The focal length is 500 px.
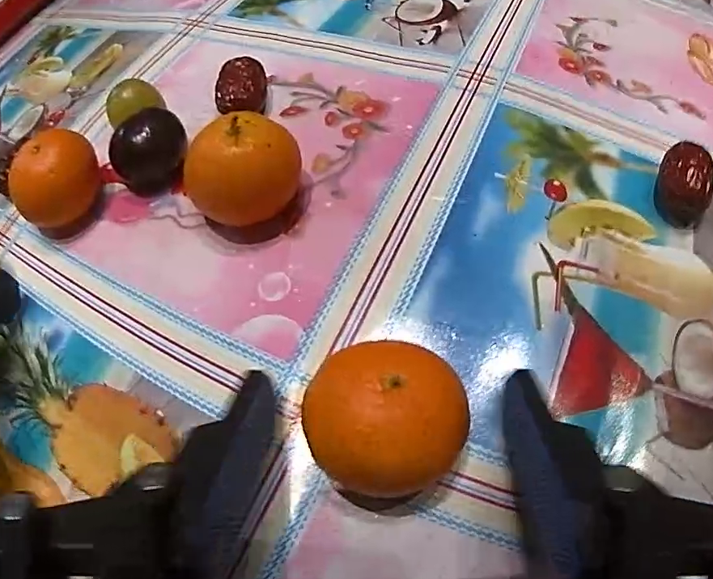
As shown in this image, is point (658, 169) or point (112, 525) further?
point (658, 169)

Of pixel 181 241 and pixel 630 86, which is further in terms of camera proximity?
pixel 630 86

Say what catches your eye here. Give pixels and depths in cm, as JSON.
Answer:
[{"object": "bright fruit-print tablecloth", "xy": [594, 65], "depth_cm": 18.8}]

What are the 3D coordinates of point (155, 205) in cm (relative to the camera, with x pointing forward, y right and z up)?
(16.5, -7.1, 2.9)

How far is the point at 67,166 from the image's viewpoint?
14.5 cm

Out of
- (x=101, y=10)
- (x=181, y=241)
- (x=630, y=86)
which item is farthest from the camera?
(x=101, y=10)

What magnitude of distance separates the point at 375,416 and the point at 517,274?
69 millimetres

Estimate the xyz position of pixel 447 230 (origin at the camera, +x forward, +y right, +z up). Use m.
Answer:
(0.149, 0.028, 0.018)

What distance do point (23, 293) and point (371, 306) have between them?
12.5cm

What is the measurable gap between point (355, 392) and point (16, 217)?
0.544 ft

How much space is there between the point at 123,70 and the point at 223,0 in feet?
0.23

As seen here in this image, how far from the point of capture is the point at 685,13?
0.21 m

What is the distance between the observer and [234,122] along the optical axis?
136 mm

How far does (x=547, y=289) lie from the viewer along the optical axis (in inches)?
5.40

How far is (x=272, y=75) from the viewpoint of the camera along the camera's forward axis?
0.20m

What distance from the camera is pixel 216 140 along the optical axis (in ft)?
0.45

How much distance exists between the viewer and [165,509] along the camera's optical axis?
73mm

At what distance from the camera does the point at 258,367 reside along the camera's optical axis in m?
0.13
